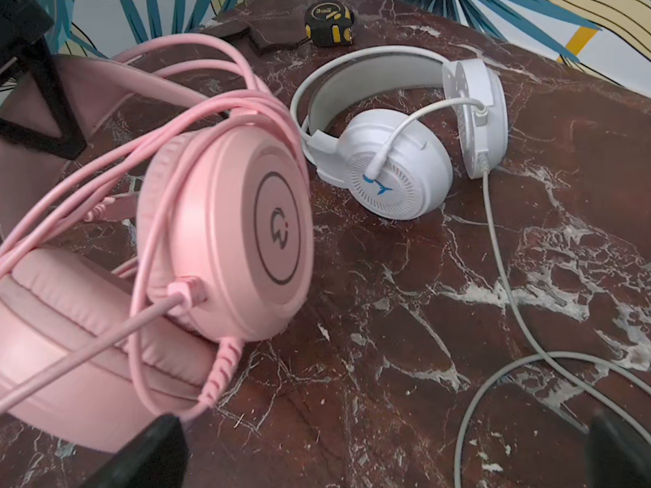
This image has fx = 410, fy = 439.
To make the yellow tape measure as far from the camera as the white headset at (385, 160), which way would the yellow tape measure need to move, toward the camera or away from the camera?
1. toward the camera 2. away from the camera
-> 1
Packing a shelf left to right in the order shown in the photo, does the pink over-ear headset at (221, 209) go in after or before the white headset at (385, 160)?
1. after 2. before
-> 2
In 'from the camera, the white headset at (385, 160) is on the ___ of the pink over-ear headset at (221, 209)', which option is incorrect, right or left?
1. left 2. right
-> 1
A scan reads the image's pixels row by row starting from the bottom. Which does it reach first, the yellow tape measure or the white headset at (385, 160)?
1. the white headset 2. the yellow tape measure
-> 1
